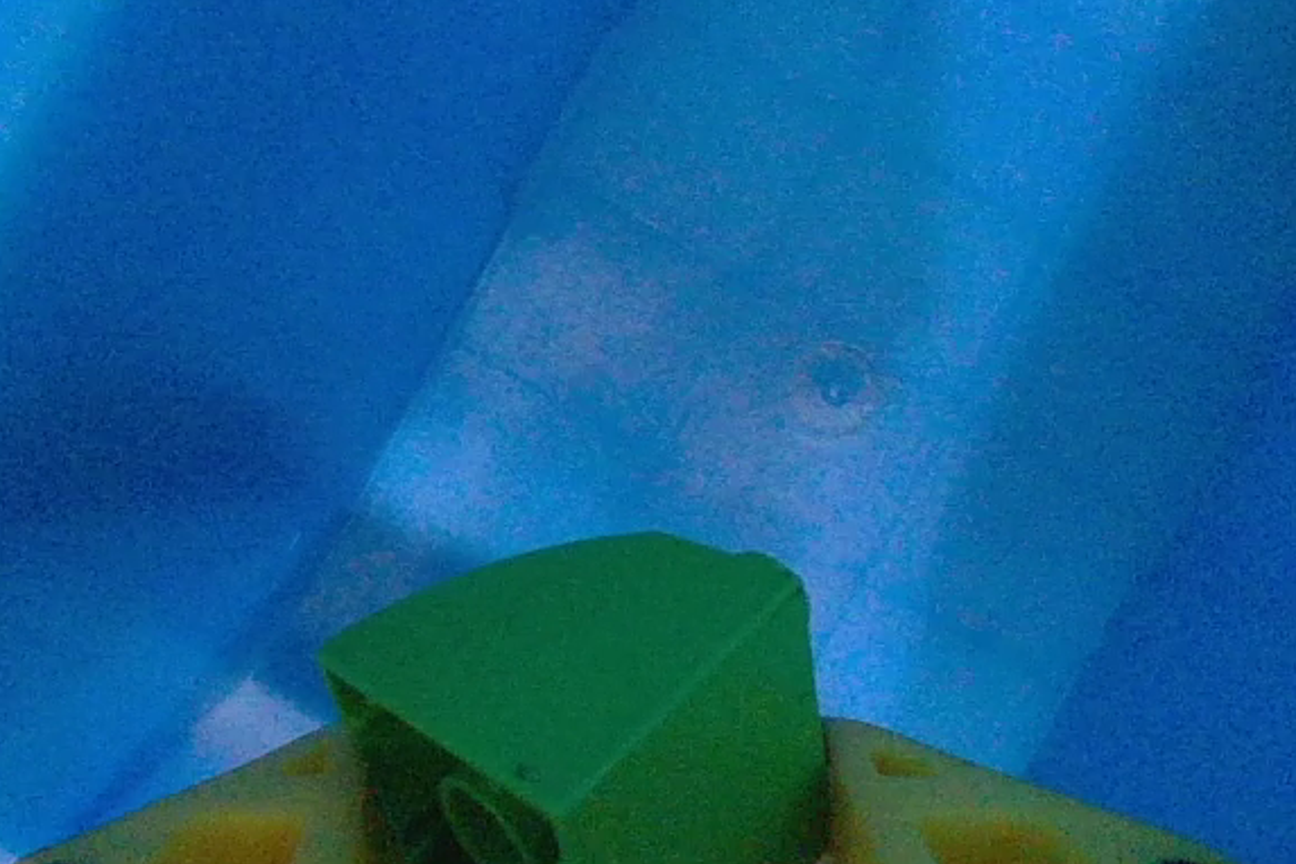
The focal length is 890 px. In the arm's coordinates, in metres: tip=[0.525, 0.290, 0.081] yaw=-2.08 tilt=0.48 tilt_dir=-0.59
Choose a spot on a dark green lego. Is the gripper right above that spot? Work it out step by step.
Dark green lego: pixel (582, 720)
Spot straight below the gripper: (611, 770)
Offset right in the image: about -0.003 m
Offset up in the image: about 0.014 m
Image right, in the arm's axes = (cos(yaw), sin(yaw)) = (cos(-2.08), sin(-2.08)) = (-0.487, -0.873)
Image up, in the arm's axes = (-sin(yaw), cos(yaw)) = (0.873, -0.487)
Move = offset right * image right + offset up * image up = -0.003 * (-0.487, -0.873) + 0.014 * (0.873, -0.487) = (0.014, -0.004) m
Goal = tip + move = (0.525, 0.290) + (0.014, -0.004) = (0.539, 0.286) m
Length of the move = sqrt(0.014^2 + (-0.004)^2) = 0.015 m
Lined up (within 0.02 m)? 0.015 < 0.02, so yes
